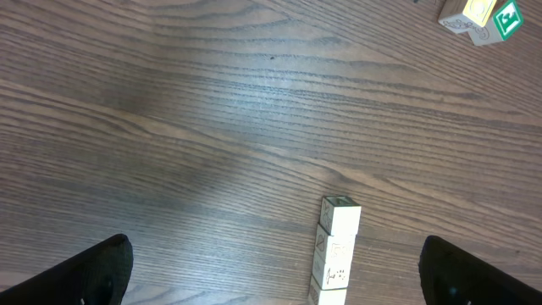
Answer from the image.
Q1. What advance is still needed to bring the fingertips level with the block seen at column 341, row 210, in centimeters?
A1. 14.5

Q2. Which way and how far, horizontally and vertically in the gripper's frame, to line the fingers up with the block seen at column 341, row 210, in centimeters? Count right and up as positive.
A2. 6.8, -9.6

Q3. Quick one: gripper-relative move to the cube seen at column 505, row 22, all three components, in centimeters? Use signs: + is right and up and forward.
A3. 22.9, 7.0, 22.6

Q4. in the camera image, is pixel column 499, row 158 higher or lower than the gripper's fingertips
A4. higher

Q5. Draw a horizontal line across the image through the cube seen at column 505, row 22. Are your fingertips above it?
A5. no

